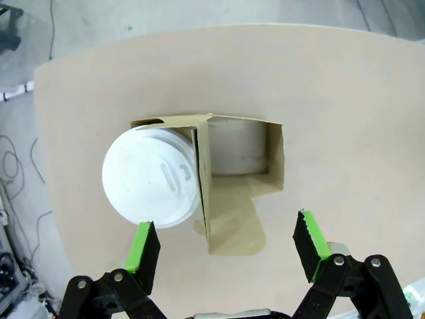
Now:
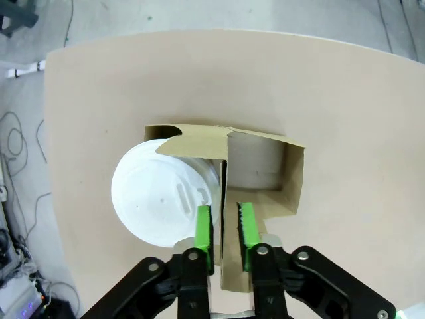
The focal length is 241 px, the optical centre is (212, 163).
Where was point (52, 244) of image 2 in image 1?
[57, 263]
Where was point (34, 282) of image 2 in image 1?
[44, 303]
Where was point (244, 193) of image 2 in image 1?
[233, 178]
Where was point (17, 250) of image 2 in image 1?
[24, 272]
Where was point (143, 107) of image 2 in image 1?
[129, 108]
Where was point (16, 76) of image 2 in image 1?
[5, 99]
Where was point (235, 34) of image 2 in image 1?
[207, 30]
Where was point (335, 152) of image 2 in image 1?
[317, 130]
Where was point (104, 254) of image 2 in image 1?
[106, 257]
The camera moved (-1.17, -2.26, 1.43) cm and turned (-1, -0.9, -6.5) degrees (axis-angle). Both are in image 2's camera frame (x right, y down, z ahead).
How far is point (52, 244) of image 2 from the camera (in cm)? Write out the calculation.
Match in image 1: (57, 263)
Lens distortion: too large to triangulate
Estimated depth ≈ 137.5 cm
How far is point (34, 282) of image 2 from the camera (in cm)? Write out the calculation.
Match in image 1: (44, 303)
Lens distortion: too large to triangulate
Estimated depth ≈ 138.1 cm
